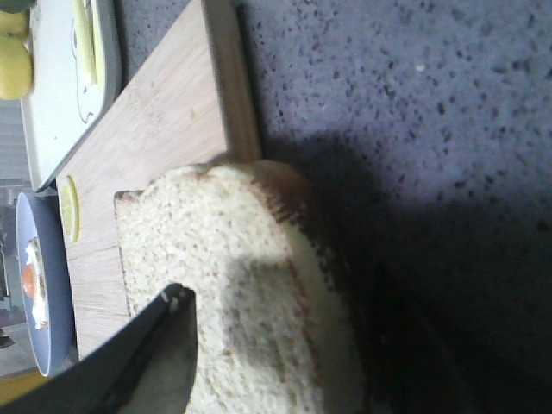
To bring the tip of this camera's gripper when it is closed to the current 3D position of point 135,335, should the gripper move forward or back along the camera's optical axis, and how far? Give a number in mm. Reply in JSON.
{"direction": "back", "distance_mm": 31}

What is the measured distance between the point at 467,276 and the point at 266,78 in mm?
103

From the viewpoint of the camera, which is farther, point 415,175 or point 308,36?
point 308,36

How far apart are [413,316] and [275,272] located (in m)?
0.037

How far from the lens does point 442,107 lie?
11.0 centimetres

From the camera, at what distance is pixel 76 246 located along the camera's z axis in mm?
369

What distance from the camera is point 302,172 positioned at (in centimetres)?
15.3

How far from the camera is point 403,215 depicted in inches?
4.74

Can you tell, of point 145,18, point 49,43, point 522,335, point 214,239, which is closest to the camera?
point 522,335

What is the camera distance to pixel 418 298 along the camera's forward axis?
0.389ft

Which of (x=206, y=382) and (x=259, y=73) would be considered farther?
(x=259, y=73)

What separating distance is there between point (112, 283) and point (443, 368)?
0.264m

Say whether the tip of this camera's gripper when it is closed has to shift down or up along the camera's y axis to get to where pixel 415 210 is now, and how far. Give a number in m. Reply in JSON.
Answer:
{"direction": "up", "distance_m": 0.028}

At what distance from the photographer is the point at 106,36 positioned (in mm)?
284

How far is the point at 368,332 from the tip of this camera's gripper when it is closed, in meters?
0.024

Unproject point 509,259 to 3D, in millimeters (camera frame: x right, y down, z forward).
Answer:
(54, 14, 98)

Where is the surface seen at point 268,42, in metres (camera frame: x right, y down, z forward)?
(-0.002, -0.059, 0.164)

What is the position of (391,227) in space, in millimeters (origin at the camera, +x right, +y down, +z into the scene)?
(34, 9, 124)

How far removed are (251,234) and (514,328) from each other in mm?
68

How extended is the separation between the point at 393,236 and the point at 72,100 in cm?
36.3

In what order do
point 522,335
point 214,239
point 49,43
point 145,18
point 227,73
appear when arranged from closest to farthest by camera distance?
point 522,335
point 214,239
point 227,73
point 145,18
point 49,43

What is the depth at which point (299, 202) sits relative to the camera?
0.115 metres

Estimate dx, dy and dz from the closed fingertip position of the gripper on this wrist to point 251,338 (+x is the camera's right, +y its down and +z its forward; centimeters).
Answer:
(-0.9, 0.9, 0.8)

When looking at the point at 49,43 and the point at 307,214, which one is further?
the point at 49,43

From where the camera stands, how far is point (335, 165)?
0.459ft

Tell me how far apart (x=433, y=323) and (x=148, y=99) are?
0.179 metres

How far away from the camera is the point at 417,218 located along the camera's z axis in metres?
0.117
